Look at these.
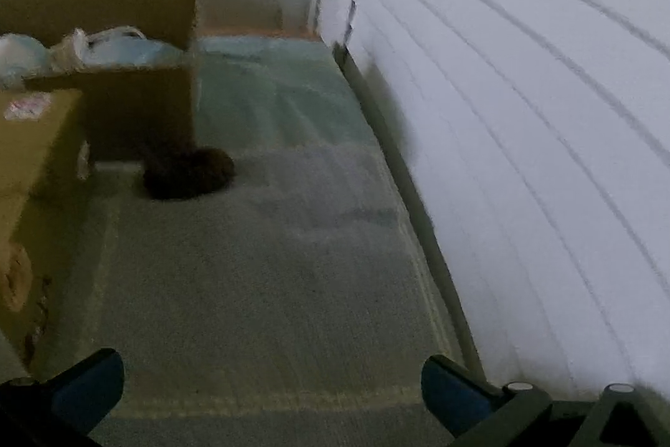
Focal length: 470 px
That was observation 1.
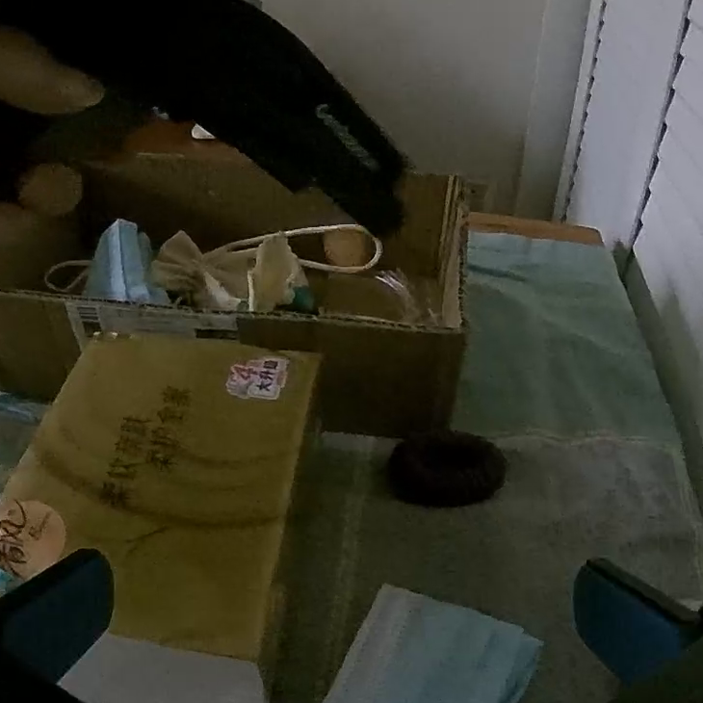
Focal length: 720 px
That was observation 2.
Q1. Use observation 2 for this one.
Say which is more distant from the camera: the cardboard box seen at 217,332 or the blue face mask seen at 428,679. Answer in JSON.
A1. {"estimate": "cardboard box"}

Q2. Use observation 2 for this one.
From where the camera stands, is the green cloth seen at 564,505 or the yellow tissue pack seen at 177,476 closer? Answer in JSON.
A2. {"estimate": "yellow tissue pack"}

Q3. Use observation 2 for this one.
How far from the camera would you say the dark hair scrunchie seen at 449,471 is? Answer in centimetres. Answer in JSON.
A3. {"estimate_cm": 28.2}

